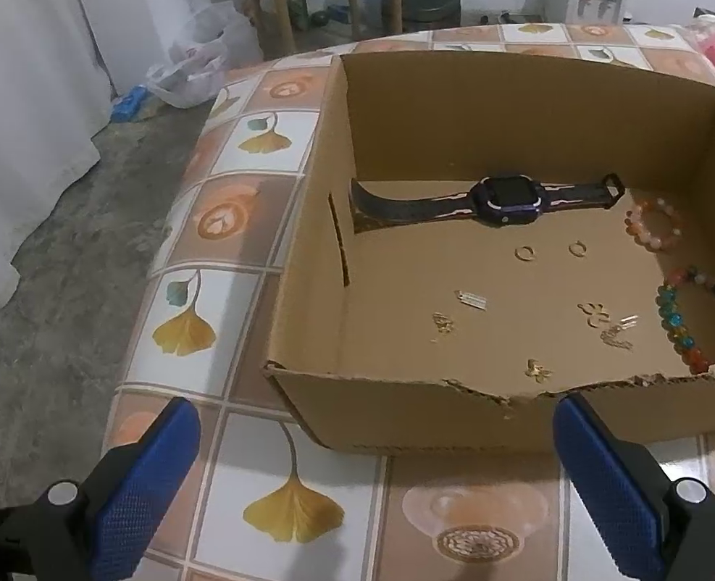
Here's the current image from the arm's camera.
(1) Looking at this photo, is the cardboard box at (519, 411) farther from the camera than the dark watch at (502, 201)? Answer yes or no.
Solution: No
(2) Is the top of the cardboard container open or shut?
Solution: The top of the cardboard container is open.
(3) checking depth order, the tiled desk at (302, 513) or point (540, 174) nearer the camera?
Solution: tiled desk at (302, 513)
(4) Checking: how far is point (290, 277) from my camera right now (cm)? Just the number.
Solution: 16.1
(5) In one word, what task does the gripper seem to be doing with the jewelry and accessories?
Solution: Sorting
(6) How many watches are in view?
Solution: There is one watch in view.
